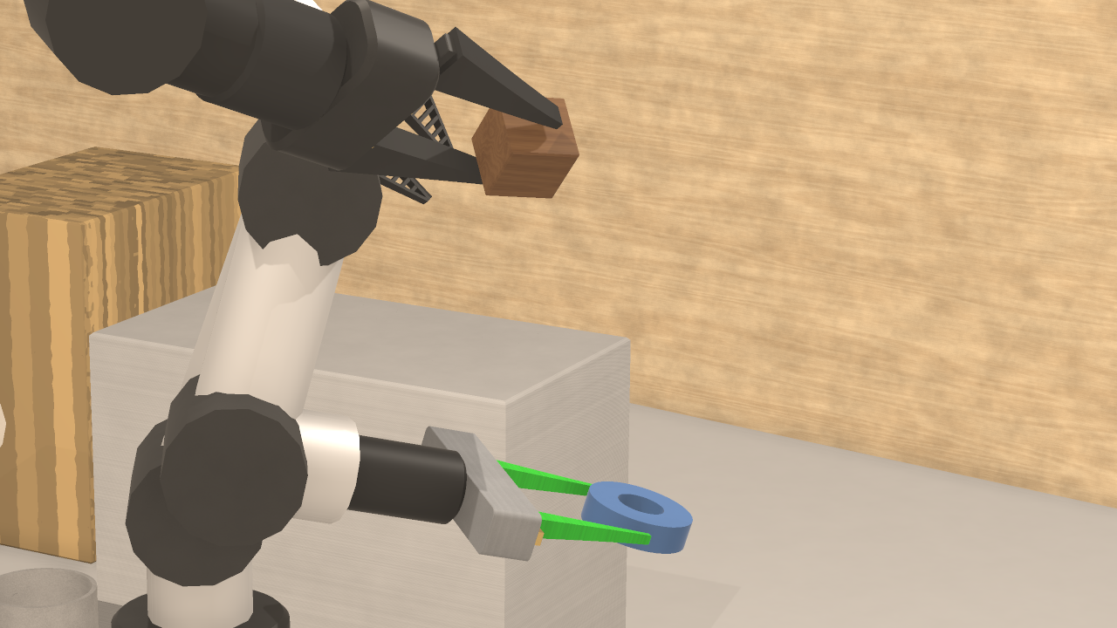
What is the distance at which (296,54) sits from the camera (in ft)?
5.003

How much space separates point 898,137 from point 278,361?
3.150 metres

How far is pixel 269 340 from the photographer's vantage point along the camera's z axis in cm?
178.4

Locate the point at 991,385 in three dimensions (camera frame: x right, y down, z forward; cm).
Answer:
(71.9, 12.0, 482.5)

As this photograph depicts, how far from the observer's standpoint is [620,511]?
1.891 meters

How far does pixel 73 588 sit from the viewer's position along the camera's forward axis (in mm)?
1818

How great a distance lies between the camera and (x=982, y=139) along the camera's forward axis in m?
4.740

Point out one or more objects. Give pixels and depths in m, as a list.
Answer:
- block (524,154): 1.648 m

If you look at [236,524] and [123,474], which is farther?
[123,474]

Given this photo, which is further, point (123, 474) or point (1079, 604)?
point (1079, 604)

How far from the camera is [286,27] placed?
1.522m

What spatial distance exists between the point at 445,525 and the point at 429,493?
1.623 meters

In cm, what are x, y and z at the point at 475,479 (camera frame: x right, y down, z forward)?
(-5.3, 10.5, 184.4)

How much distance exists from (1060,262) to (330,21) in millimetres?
3286

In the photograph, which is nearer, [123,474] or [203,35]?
[203,35]

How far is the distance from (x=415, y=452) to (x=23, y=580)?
0.846 feet

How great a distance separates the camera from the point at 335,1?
5488mm

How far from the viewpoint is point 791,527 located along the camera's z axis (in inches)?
182.27
